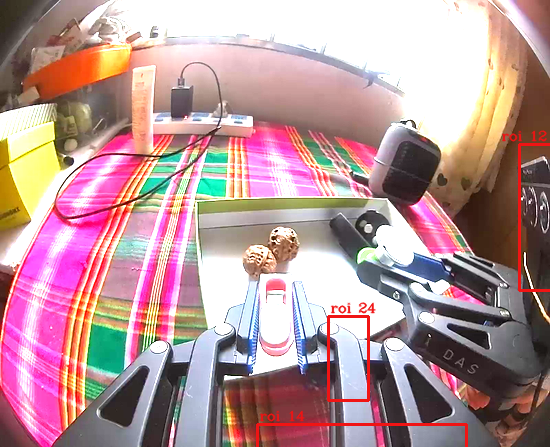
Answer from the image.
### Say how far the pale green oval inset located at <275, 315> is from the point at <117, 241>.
175 mm

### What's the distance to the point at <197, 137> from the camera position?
349 mm

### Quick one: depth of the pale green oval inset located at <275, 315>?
103 mm

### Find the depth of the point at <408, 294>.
98 mm

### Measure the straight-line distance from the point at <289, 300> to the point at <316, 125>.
565 mm

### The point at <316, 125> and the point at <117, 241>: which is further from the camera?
The point at <316, 125>

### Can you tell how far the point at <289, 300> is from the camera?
109 mm

